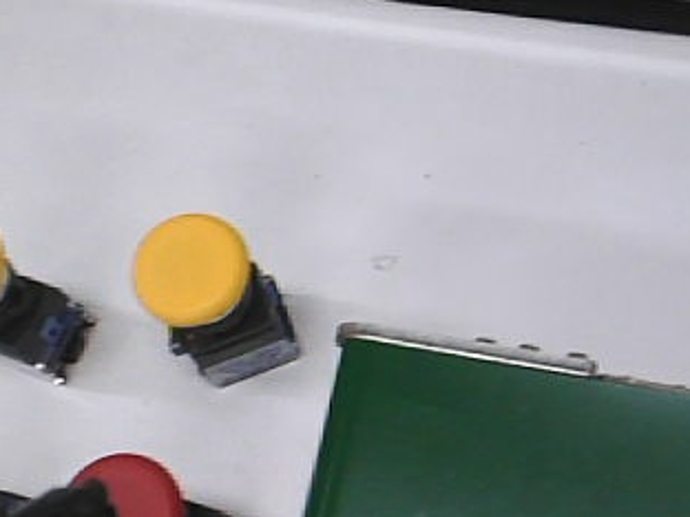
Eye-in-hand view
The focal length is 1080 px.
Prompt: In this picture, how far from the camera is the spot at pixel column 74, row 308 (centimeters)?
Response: Somewhere near 40cm.

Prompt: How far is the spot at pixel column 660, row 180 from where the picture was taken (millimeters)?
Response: Close to 406mm.

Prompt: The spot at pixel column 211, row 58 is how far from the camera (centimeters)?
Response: The spot at pixel column 211, row 58 sits about 46cm away.

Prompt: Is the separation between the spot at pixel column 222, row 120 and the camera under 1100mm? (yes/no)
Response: Yes.

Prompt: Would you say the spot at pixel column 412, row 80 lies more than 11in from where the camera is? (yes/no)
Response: Yes.

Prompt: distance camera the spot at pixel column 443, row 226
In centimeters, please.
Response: Around 41cm.

